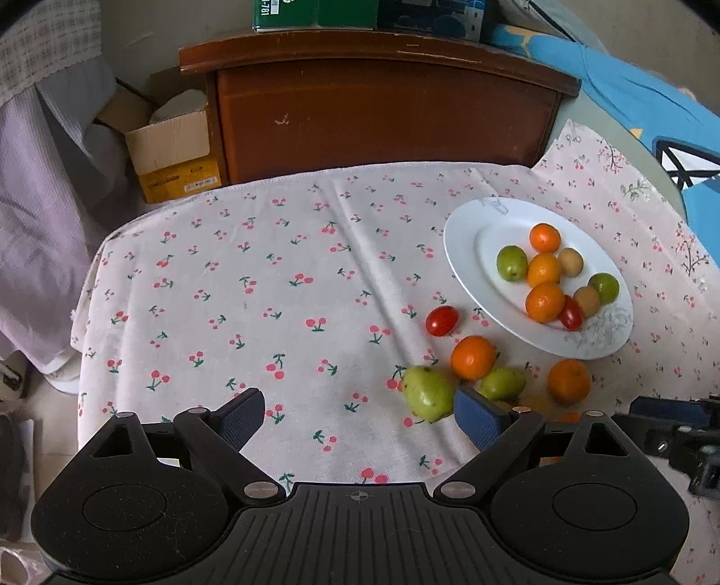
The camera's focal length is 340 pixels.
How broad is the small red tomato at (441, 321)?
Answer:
2.6 cm
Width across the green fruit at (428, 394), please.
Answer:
3.5 cm
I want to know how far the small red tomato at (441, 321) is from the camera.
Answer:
22.4 cm
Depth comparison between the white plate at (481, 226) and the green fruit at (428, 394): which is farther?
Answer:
the white plate
